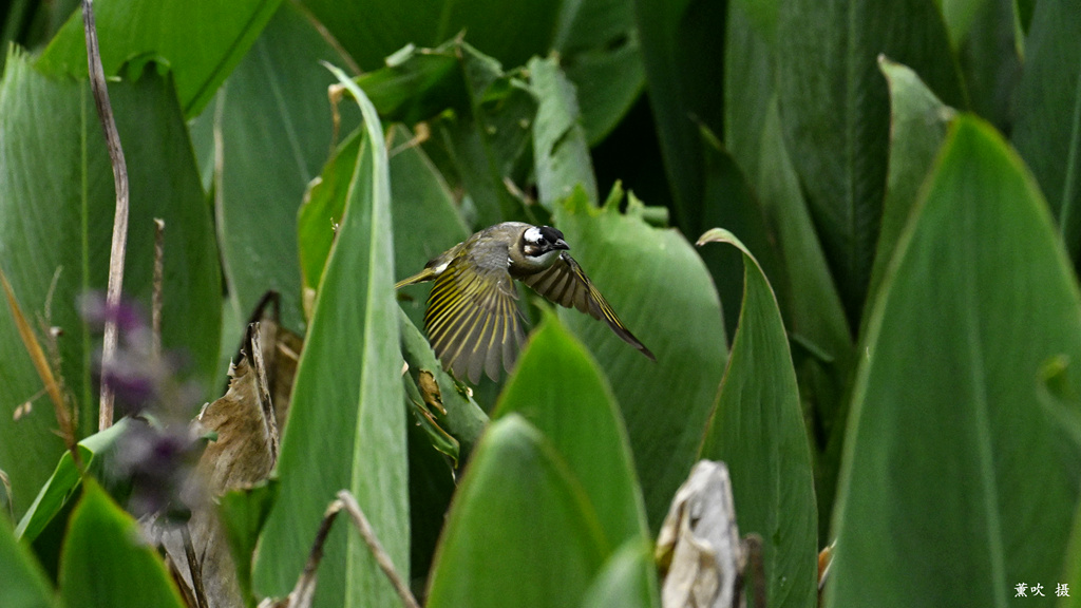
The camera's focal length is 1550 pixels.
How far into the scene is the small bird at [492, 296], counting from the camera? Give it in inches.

34.4 in

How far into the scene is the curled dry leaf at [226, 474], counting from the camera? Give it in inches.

30.4 in

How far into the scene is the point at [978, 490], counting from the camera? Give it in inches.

23.7 in

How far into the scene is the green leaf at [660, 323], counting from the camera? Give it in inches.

35.7 in

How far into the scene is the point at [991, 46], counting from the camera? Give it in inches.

45.5 in

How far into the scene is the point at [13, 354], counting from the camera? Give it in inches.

36.1 in

